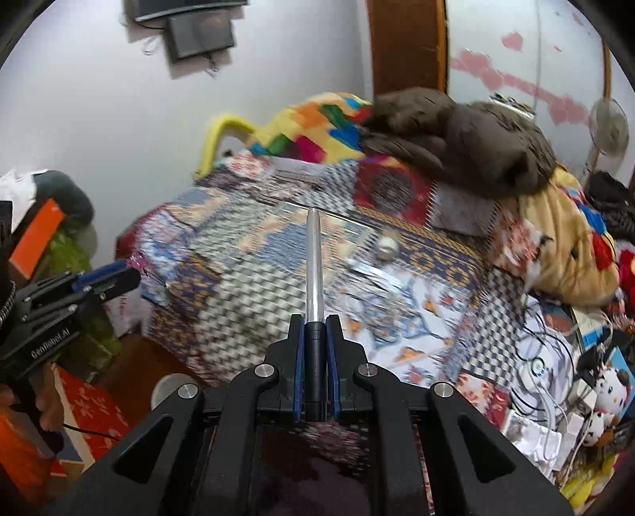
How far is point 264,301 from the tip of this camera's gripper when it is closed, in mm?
277

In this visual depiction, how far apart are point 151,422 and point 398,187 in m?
0.607

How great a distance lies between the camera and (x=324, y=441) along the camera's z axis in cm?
30.5

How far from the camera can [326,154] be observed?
728 mm

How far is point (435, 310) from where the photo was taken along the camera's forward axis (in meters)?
0.338

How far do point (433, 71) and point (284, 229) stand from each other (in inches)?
103.35

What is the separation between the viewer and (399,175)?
1.761ft

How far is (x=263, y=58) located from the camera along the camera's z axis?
3.977ft

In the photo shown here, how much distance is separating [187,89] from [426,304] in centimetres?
146.1

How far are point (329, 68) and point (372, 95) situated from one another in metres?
0.859

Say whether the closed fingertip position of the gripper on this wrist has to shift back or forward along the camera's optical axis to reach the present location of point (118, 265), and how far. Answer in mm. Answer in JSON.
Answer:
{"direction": "forward", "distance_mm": 29}

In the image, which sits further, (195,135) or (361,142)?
(195,135)

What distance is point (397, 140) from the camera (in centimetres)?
54.4

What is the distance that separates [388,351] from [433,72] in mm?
2790

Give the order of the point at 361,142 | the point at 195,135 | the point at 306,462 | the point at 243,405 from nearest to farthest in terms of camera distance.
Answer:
the point at 243,405 → the point at 306,462 → the point at 361,142 → the point at 195,135

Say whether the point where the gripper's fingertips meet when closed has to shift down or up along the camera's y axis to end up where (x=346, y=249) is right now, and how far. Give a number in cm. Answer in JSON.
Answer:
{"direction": "up", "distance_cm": 6.0}

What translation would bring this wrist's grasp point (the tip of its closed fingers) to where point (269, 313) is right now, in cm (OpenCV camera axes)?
(-6.4, 4.3, 24.8)

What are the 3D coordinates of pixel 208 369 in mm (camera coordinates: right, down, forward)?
(-220, 231, 463)

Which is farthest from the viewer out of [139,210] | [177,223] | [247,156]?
[139,210]

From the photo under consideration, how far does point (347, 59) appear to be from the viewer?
1.851 metres

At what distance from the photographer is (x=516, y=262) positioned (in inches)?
13.80

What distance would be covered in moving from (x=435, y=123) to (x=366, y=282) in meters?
0.393

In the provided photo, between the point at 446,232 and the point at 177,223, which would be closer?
the point at 446,232

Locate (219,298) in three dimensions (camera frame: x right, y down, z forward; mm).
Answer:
(-163, 65, 417)

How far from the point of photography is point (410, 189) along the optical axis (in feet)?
1.740

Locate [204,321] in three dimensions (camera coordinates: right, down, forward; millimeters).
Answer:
(-195, 109, 416)

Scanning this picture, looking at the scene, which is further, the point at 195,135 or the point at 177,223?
the point at 195,135
